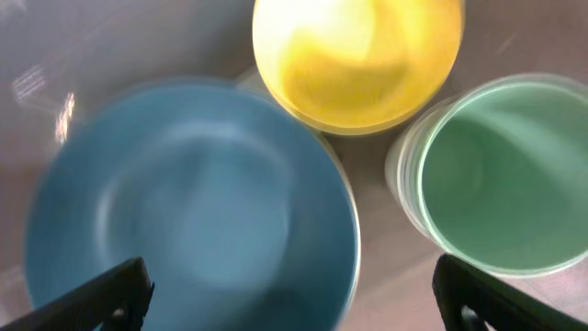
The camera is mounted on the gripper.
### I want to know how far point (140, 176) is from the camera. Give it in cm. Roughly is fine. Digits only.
22

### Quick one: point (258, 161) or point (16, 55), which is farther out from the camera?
point (16, 55)

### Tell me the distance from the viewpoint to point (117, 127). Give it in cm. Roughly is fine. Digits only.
19

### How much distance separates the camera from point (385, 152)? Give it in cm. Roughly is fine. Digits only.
24

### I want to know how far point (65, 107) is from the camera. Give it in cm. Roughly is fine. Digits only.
26

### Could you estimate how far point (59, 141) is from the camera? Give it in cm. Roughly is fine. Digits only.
27

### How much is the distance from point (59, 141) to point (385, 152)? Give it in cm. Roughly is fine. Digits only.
29

